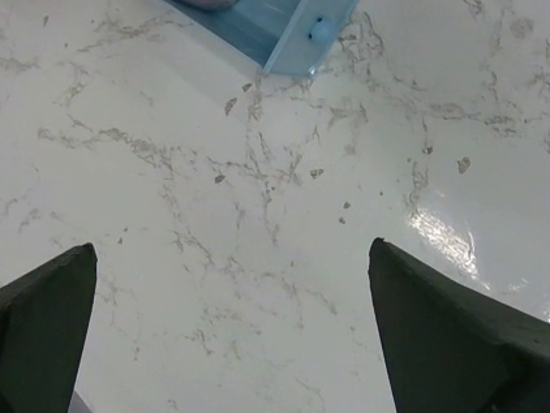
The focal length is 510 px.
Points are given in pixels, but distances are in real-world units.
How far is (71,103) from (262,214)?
9.01 inches

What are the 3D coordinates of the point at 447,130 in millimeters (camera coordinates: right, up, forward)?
(117, 52, 356)

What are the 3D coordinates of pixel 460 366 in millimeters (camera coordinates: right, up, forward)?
(32, -27, 91)

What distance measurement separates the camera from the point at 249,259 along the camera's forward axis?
1.405 ft

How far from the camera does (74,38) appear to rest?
18.72 inches

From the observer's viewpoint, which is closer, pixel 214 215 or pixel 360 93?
pixel 360 93

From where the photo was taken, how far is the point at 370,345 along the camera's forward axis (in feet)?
1.300

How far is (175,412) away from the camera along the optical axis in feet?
1.571

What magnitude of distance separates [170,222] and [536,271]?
0.287 meters

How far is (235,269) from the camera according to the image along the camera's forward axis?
17.13 inches

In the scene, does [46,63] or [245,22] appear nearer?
[245,22]

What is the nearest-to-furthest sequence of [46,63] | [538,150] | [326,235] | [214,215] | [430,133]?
[538,150] → [430,133] → [326,235] → [214,215] → [46,63]

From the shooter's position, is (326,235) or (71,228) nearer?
(326,235)

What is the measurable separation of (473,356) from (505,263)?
11.51 inches

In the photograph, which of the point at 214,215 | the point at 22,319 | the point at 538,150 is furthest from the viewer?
the point at 214,215

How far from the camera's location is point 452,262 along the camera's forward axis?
1.199 feet

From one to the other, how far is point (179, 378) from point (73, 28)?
1.141ft

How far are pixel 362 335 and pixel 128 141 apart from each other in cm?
26.5

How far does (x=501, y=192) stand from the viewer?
0.348 meters

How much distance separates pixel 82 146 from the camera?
1.595 feet

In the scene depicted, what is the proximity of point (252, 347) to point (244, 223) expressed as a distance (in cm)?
10.6

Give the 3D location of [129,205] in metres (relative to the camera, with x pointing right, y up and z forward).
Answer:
(-0.136, 0.001, 0.471)

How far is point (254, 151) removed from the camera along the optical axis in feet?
1.361
